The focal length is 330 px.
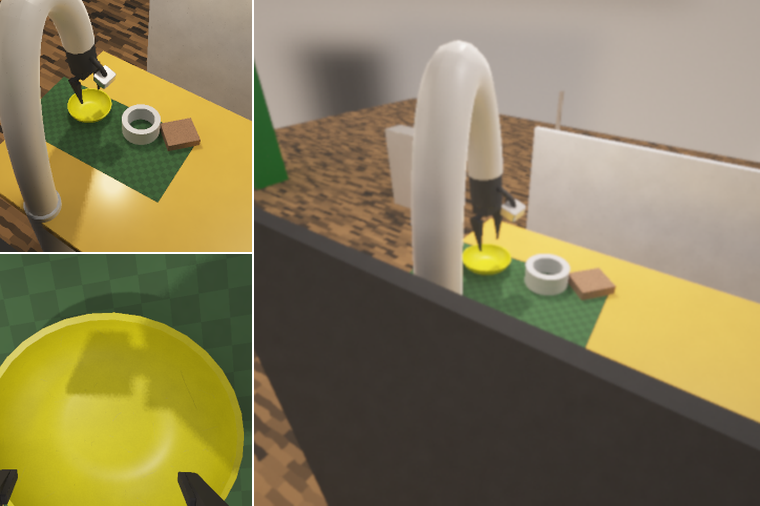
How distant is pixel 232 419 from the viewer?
0.161 m

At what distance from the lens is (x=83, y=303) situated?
176 mm

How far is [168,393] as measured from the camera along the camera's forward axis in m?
0.184

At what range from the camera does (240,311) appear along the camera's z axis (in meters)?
0.179

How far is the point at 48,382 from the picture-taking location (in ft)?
0.587

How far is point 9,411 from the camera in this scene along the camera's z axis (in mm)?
172

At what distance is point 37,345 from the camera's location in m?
0.155

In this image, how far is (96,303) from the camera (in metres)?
0.176

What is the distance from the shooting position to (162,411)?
0.617 feet
